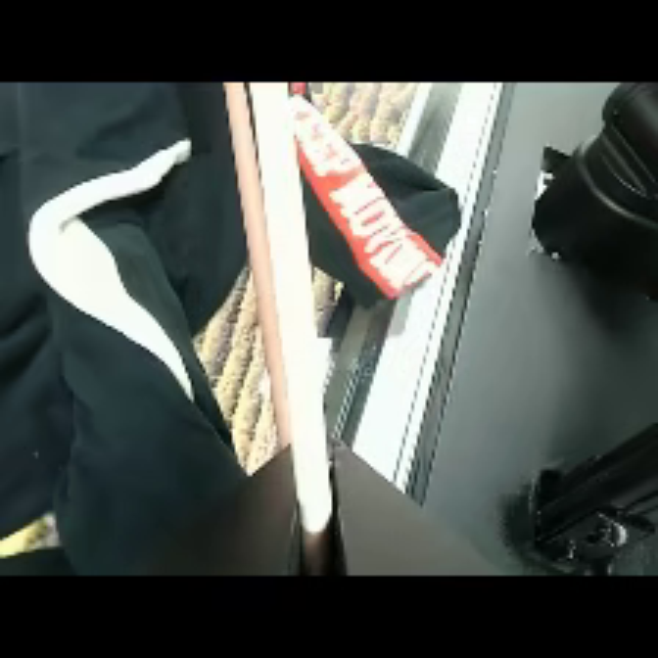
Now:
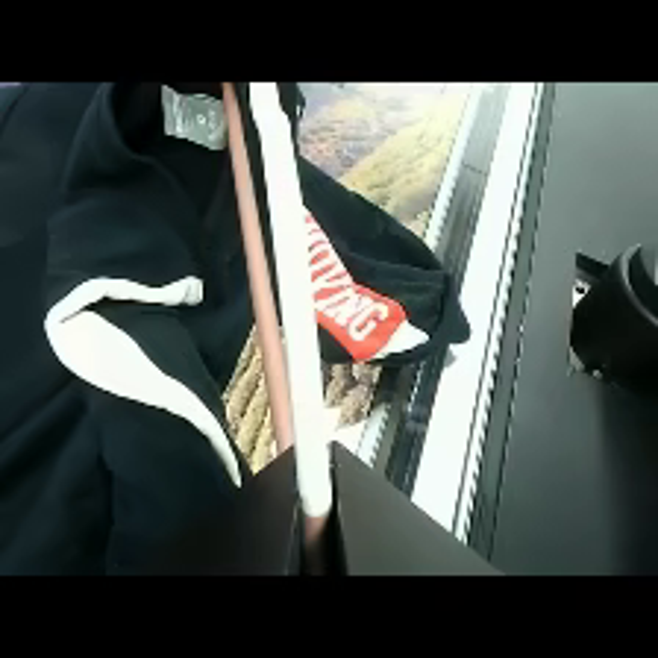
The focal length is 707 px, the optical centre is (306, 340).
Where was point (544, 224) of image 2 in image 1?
[515, 121]
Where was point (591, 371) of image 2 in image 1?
[550, 254]
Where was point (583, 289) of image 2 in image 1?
[547, 179]
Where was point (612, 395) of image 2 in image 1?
[568, 274]
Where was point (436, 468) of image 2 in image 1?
[400, 334]
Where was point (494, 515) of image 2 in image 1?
[452, 375]
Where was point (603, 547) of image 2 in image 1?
[549, 403]
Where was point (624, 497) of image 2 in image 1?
[572, 362]
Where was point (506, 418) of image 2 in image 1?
[468, 293]
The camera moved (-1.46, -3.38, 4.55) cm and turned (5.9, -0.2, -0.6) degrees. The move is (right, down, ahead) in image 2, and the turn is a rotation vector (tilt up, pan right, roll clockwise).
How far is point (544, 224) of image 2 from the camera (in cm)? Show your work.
Same point in image 1: (515, 121)
Lens distortion: small
With the camera's turn undone = (515, 121) rotated by (-5.9, 0.2, 0.6) degrees = (514, 201)
Disparity in x = 514 − 544 = -30 px
Pixels from centre = 514 − 306 = 208 px
Depth = (focal length × move right − pixels from centre × move ahead) ÷ disparity = (707 × (-1.46) − 208 × 4.55) ÷ (-30) = (-1032.22 − 946.4) ÷ (-30) = -1978.62 ÷ (-30) = 66.0 cm
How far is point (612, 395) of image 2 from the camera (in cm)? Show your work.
Same point in image 1: (568, 274)
Lens distortion: small
With the camera's turn undone = (568, 274) rotated by (-5.9, 0.2, 0.6) degrees = (570, 350)
Disparity in y = 350 − 395 = -45 px
Pixels from centre = 350 − 340 = 10 px
Depth = (focal length × move down − pixels from centre × move ahead) ÷ disparity = (707 × (-3.38) − 10 × 4.55) ÷ (-45) = (-2389.66 − 45.5) ÷ (-45) = -2435.16 ÷ (-45) = 54.1 cm
